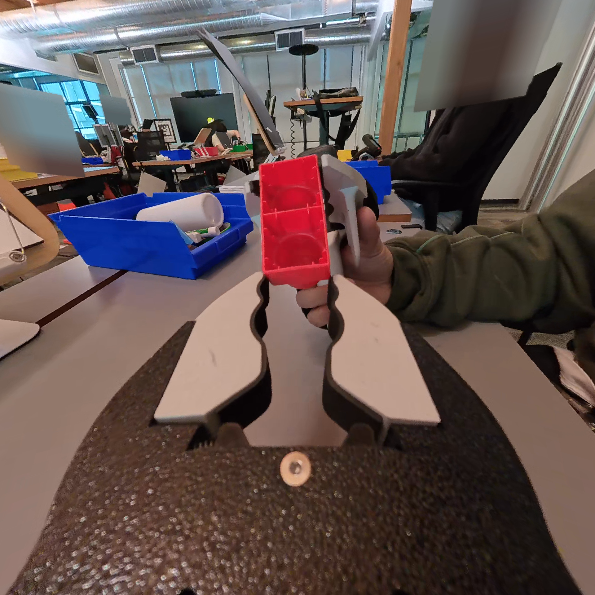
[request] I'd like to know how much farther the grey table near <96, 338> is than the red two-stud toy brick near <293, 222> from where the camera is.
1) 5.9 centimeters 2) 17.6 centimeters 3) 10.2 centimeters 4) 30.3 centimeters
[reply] 2
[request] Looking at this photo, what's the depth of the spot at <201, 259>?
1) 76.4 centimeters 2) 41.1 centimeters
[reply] 2
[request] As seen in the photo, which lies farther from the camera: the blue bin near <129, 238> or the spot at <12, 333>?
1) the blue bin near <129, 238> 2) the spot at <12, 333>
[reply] 1
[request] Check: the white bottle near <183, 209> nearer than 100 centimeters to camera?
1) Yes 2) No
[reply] 1
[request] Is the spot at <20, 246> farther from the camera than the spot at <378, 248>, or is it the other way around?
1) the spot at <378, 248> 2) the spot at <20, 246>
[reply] 2
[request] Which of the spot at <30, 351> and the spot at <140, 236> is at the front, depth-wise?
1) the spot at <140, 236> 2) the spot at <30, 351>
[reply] 2
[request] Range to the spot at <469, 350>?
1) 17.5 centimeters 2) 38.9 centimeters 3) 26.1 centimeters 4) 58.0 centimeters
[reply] 3
